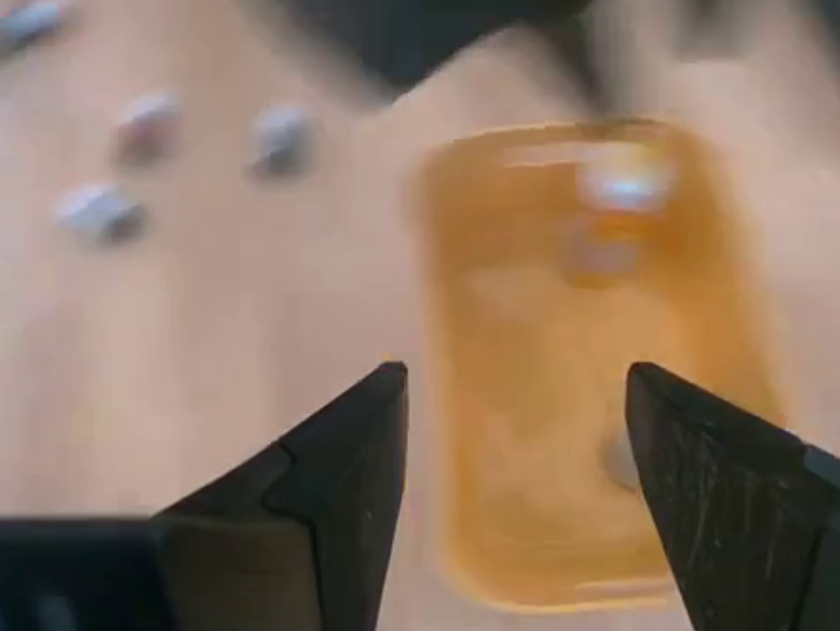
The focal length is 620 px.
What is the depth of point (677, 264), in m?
0.332
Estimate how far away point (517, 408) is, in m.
0.320
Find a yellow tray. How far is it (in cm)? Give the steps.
Pixel: (549, 534)
Edge pixels: (437, 375), (764, 356)
Size in the image = sqrt((764 - 437)^2 + (375 - 356)^2) = 328 px
Real size ≈ 15.5 cm
Depth = focal length * real size / size in the image = 620 * 15.5 / 328 = 29.3 cm
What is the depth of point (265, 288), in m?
0.354
